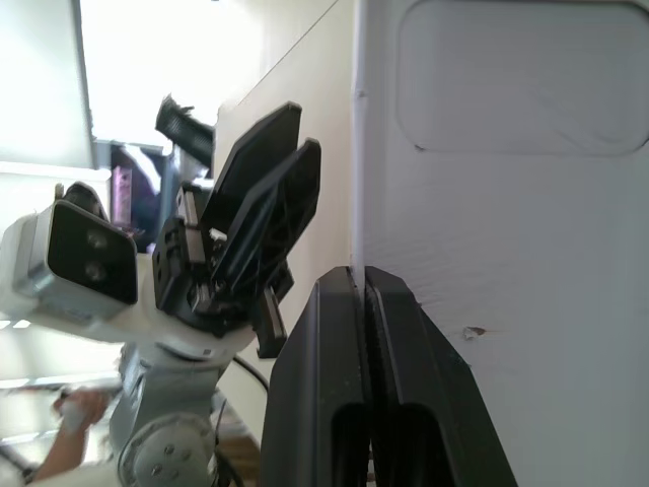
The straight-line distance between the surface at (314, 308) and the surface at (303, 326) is 4 millimetres.
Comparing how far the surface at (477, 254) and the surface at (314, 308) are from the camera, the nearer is the surface at (314, 308).
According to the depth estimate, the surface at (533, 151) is 111 millimetres from the camera.
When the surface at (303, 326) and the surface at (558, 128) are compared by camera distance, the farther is the surface at (558, 128).
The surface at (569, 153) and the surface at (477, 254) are 41 millimetres apart.
